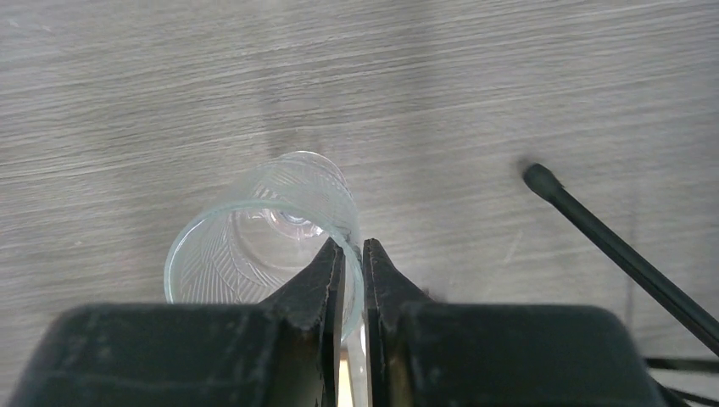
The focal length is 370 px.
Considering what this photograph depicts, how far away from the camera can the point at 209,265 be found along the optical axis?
0.542ft

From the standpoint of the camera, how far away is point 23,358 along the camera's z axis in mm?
306

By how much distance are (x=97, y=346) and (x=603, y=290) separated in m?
0.366

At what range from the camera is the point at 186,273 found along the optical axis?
6.08 inches

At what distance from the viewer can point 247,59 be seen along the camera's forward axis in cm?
25.6

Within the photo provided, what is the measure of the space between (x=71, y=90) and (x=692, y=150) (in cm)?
46.6

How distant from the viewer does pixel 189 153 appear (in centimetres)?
27.0

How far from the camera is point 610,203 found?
291 millimetres

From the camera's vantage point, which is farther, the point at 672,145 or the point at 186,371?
the point at 672,145

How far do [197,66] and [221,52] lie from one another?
0.067 feet

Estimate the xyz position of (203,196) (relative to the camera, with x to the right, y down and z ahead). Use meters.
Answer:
(-0.120, -0.006, 0.279)

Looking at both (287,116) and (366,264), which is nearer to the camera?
(366,264)

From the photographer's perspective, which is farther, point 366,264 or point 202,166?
point 202,166

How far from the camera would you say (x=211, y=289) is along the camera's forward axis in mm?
163

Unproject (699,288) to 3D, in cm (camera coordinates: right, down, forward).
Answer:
(29.2, 7.2, 31.3)

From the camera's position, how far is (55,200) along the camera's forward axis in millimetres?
275

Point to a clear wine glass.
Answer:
(254, 246)

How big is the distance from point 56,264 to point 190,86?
0.181m
